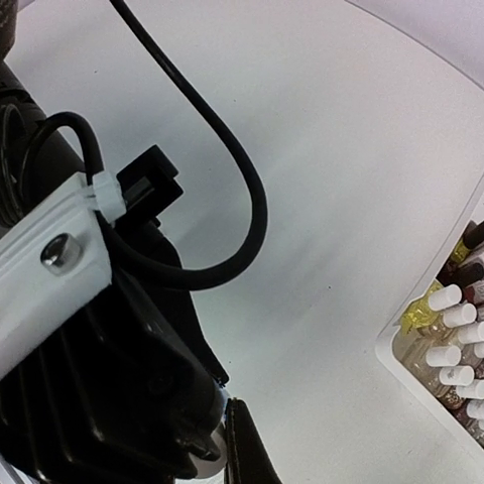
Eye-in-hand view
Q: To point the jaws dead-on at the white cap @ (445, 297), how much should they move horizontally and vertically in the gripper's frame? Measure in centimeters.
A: right: 19.0, then down: 4.6
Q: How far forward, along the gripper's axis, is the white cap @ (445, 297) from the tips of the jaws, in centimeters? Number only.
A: 11.4
